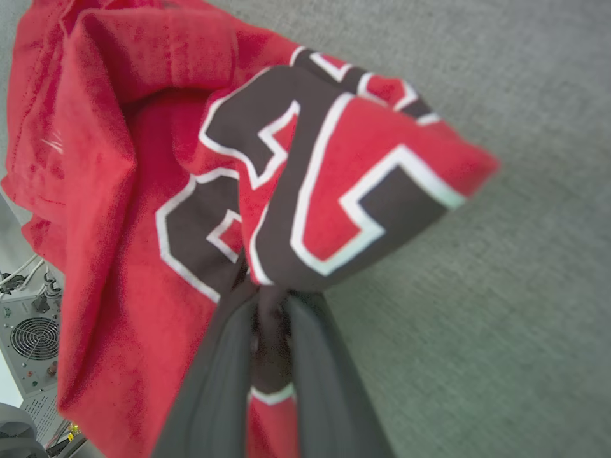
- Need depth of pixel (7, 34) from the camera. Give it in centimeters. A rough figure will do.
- 20 cm
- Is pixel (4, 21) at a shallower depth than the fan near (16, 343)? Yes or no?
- yes
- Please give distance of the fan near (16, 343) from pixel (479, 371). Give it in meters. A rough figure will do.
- 0.90 m
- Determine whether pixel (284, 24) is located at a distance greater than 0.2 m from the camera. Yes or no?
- no
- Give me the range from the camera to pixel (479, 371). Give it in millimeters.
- 99 mm
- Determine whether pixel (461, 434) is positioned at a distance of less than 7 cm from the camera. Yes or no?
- no
